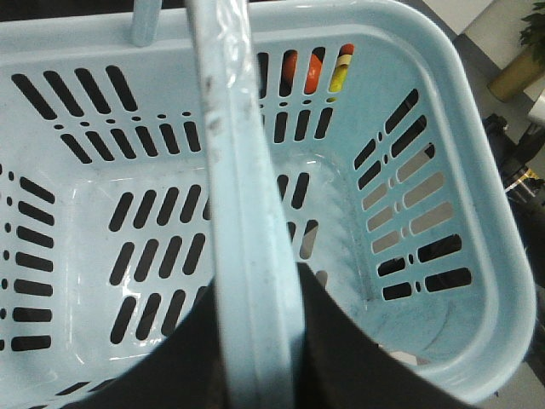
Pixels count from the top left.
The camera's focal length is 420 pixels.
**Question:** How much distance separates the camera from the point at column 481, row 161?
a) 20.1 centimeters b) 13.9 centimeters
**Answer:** a) 20.1 centimeters

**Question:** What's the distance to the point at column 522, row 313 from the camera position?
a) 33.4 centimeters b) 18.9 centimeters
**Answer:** b) 18.9 centimeters

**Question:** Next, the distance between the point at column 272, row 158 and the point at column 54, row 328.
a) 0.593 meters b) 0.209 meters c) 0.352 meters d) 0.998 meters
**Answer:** b) 0.209 meters

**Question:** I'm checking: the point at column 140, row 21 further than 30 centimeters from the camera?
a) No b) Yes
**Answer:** a) No

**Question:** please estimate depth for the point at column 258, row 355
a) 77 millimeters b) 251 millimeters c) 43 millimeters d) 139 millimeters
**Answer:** a) 77 millimeters

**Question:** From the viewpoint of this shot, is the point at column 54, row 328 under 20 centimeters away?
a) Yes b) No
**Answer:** b) No

